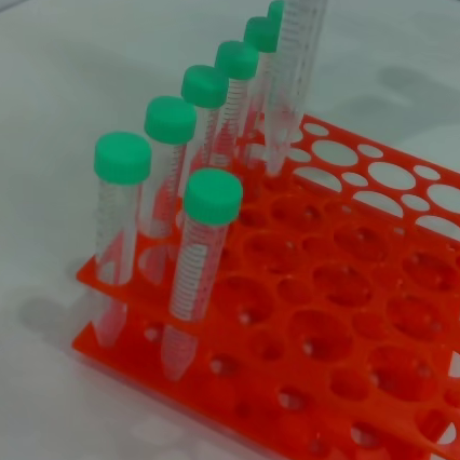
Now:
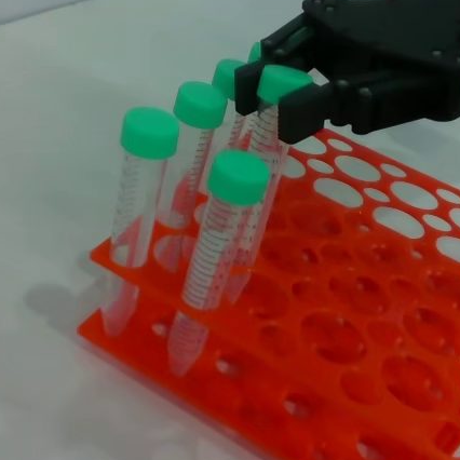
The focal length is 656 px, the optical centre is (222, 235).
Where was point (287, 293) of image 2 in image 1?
[272, 294]
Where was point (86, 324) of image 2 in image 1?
[80, 337]
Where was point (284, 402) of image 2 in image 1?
[278, 396]
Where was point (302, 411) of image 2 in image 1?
[297, 402]
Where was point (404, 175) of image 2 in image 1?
[381, 155]
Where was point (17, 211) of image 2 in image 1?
[2, 225]
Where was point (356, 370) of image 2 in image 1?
[343, 367]
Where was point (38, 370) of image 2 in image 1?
[37, 389]
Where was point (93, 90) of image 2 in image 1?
[66, 88]
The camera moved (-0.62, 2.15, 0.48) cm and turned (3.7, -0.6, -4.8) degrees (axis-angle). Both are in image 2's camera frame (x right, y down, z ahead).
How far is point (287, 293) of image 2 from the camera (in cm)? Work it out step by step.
Match in image 1: (272, 294)
Lens distortion: small
With the camera's turn undone = (272, 294) rotated by (-3.7, 0.6, 4.8) degrees = (272, 341)
Shift in y = 341 − 293 = 48 px
Pixels from centre = 341 − 235 = 106 px
Depth = (focal length × move down − pixels from centre × move ahead) ÷ shift = (656 × 2.15 − 106 × 0.48) ÷ 48 = (1410.4 − 50.88) ÷ 48 = 1359.52 ÷ 48 = 28.3 cm
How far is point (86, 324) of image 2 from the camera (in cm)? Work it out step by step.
Match in image 1: (80, 337)
Lens distortion: small
With the camera's turn undone = (80, 337) rotated by (-3.7, 0.6, 4.8) degrees = (76, 368)
Shift in y = 368 − 324 = 44 px
Pixels from centre = 368 − 235 = 133 px
Depth = (focal length × move down − pixels from centre × move ahead) ÷ shift = (656 × 2.15 − 133 × 0.48) ÷ 44 = (1410.4 − 63.84) ÷ 44 = 1346.56 ÷ 44 = 30.6 cm
